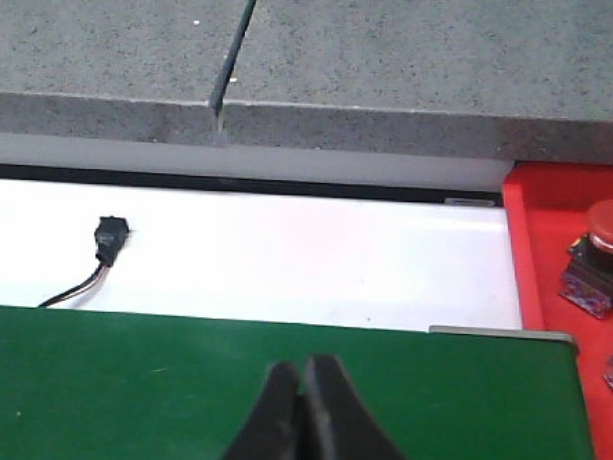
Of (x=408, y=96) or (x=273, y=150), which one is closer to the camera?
(x=408, y=96)

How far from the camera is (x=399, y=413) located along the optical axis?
34.0 centimetres

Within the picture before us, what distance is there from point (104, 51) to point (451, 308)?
331mm

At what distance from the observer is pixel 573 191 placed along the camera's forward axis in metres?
0.510

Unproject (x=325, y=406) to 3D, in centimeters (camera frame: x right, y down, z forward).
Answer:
(0.3, 2.5, 9.4)

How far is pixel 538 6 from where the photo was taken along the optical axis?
22.35 inches

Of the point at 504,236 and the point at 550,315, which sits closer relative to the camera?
the point at 550,315

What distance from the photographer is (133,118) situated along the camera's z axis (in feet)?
1.645

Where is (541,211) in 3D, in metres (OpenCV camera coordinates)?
(0.181, -0.014, 0.524)

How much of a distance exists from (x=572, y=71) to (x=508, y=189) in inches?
3.78

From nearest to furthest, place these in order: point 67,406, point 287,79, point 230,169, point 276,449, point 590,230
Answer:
1. point 276,449
2. point 67,406
3. point 590,230
4. point 287,79
5. point 230,169

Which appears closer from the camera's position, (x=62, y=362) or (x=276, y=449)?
(x=276, y=449)

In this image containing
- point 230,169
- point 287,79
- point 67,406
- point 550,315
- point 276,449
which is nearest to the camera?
point 276,449

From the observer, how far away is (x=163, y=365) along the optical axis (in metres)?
0.367

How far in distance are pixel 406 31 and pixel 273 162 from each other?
0.494 feet

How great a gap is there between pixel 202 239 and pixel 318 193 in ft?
0.338

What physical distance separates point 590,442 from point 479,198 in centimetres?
25.0

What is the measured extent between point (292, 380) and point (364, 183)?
450mm

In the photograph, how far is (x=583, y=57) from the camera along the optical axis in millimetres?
510

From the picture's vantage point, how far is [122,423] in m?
0.344

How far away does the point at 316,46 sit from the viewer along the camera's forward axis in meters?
0.535

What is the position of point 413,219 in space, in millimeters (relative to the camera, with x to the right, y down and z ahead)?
(83, -8, 529)

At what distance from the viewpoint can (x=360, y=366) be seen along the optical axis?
35.9cm
